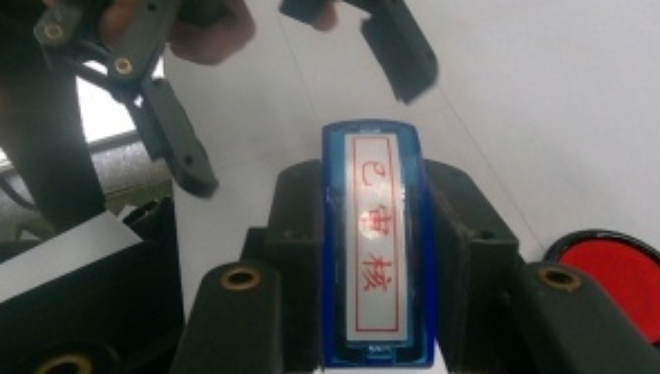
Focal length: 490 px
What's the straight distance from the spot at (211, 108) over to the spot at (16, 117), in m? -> 0.180 m
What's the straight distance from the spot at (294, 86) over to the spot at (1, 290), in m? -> 0.237 m
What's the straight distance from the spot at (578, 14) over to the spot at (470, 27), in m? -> 0.087 m
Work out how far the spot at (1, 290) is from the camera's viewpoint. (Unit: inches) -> 11.7 in
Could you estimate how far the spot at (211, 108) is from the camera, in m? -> 0.369 m
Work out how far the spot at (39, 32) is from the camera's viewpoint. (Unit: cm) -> 14.6 cm
